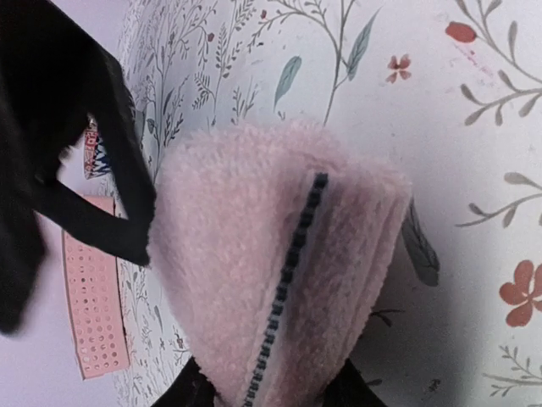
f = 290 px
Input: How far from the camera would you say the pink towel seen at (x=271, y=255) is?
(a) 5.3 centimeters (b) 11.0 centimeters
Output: (a)
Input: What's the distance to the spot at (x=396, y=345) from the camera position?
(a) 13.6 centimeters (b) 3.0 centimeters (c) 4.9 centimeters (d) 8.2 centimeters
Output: (d)
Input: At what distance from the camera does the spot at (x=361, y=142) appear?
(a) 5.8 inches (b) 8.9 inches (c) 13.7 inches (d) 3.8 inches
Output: (d)
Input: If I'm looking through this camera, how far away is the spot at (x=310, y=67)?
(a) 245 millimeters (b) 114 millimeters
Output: (b)
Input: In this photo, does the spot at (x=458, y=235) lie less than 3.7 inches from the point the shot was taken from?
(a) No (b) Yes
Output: (b)
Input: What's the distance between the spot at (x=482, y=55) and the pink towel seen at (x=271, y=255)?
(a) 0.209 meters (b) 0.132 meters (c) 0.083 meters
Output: (c)
